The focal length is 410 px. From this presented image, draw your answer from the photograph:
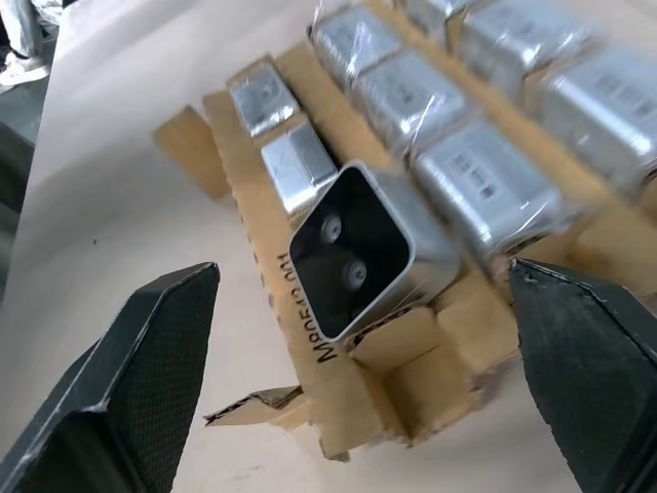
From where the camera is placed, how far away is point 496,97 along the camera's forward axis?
5.51 inches

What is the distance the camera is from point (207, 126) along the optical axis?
19.0 cm

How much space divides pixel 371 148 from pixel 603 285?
9.4 cm

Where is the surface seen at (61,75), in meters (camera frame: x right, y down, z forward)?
(-0.263, -0.170, 0.406)

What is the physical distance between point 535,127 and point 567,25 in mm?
36

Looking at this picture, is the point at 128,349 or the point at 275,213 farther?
the point at 275,213

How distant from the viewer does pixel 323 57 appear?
7.05 inches

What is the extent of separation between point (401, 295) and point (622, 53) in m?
0.093

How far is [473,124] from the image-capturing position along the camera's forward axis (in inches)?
5.07

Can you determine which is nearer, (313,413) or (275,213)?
(313,413)

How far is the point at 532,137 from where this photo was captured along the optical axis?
126mm

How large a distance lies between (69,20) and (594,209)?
57.5 cm

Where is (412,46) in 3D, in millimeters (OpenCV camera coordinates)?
(36, -81, 165)

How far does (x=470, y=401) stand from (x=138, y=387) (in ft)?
0.291

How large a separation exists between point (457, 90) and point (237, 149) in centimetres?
9.2

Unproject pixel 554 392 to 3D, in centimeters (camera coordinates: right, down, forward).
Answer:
(4.5, 2.9, 7.8)

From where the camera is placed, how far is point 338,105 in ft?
0.550

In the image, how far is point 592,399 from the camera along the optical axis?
6.8 centimetres

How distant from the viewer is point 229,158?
0.576 feet

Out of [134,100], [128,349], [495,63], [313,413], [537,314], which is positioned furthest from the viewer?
[134,100]

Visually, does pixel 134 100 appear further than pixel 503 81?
Yes

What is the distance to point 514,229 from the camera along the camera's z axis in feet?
0.356

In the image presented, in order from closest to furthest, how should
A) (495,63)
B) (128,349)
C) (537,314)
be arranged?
(128,349) < (537,314) < (495,63)
